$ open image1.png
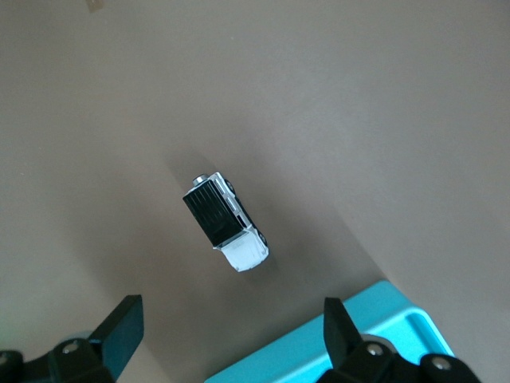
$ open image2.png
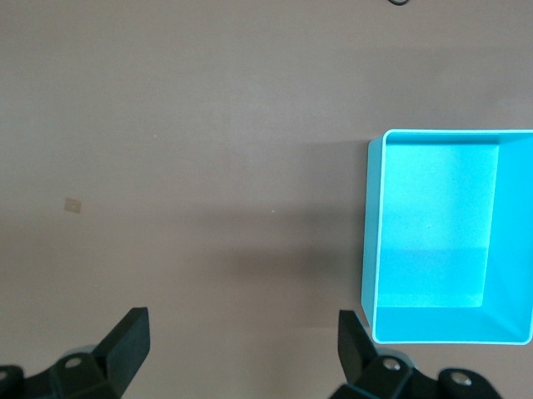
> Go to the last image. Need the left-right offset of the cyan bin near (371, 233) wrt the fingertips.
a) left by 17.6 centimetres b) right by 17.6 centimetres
b)
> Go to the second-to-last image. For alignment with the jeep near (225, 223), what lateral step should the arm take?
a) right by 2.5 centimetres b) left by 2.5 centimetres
b)
